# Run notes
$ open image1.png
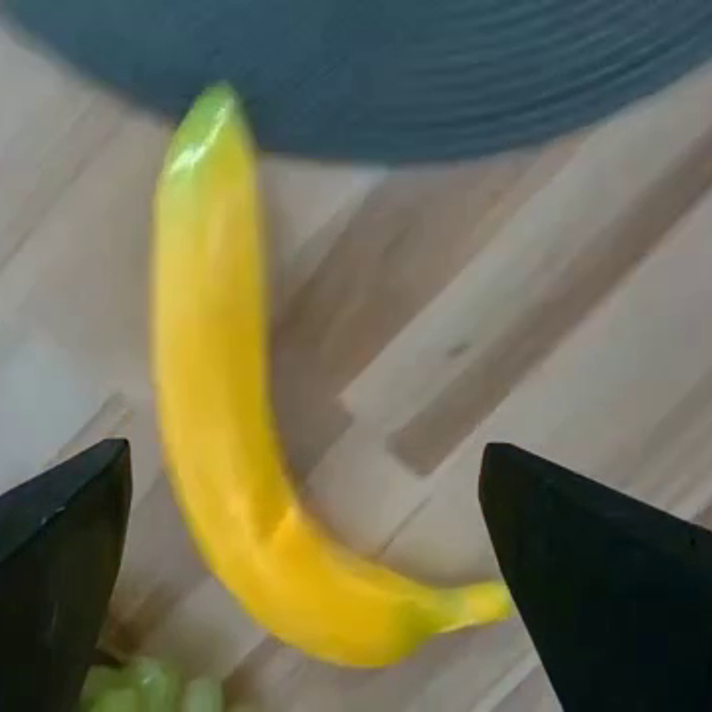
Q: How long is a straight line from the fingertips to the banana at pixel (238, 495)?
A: ~8.1 cm.
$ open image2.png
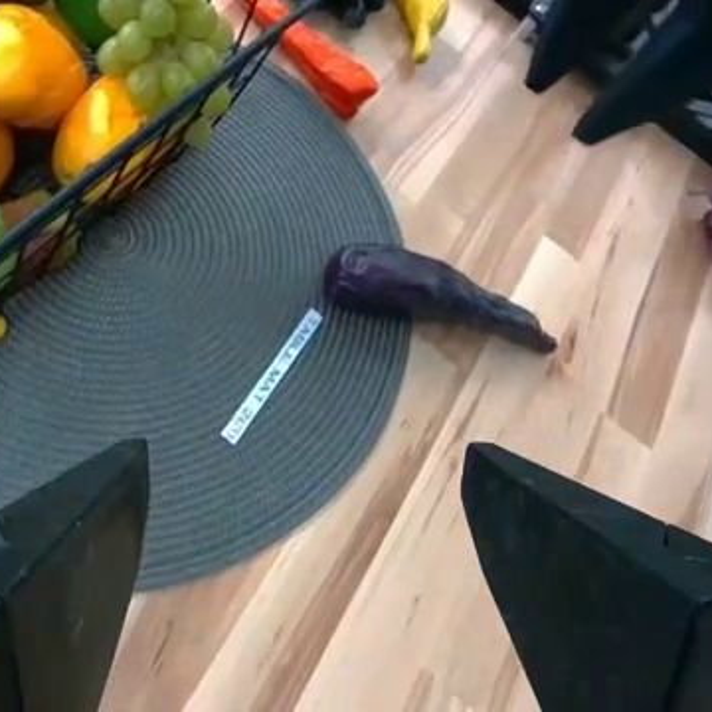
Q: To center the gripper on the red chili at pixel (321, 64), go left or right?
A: Right.
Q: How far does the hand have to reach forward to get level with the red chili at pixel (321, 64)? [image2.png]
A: ~37.7 cm.
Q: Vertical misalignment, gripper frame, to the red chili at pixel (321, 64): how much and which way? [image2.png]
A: Up by 9.7 cm.
